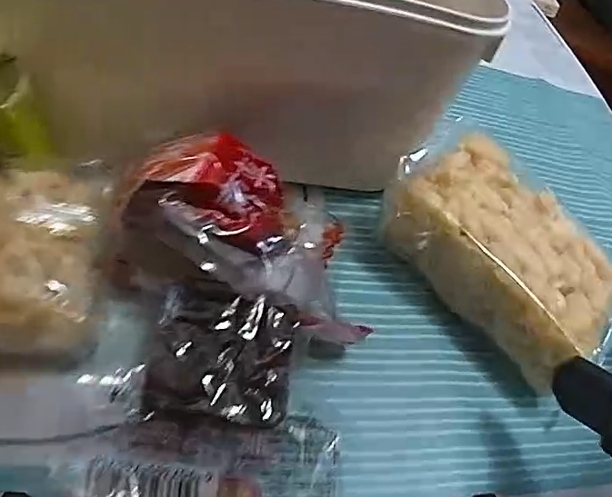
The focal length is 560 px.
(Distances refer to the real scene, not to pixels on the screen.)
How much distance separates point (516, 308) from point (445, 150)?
0.06 m

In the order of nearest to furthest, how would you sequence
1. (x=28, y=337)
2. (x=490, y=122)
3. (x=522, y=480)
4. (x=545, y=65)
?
(x=28, y=337), (x=522, y=480), (x=490, y=122), (x=545, y=65)

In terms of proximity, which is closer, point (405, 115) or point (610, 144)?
point (405, 115)

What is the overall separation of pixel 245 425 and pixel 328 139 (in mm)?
96

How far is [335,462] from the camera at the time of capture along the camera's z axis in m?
0.15

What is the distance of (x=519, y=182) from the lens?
0.651 ft

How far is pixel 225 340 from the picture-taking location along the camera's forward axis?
0.14 m

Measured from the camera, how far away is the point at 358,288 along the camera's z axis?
7.46 inches

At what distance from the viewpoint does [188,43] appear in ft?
0.48

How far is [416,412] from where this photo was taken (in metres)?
0.17

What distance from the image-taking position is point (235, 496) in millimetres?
140

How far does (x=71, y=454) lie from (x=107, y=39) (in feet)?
0.38

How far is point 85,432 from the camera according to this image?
0.462ft

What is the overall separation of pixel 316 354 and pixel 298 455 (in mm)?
33

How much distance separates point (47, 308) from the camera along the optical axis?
5.41 inches

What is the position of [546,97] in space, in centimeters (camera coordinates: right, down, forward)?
(14.0, -9.2, 29.9)

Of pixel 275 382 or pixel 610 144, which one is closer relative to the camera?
pixel 275 382

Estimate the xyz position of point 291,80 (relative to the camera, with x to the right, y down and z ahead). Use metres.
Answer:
(-0.003, -0.050, 0.162)

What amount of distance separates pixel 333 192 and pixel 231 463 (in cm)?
11.0

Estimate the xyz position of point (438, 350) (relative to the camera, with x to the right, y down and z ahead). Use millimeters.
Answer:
(44, 33, 181)

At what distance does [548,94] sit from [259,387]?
0.26 metres

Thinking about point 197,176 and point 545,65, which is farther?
point 545,65

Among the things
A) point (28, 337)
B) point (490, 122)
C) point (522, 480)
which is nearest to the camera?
point (28, 337)
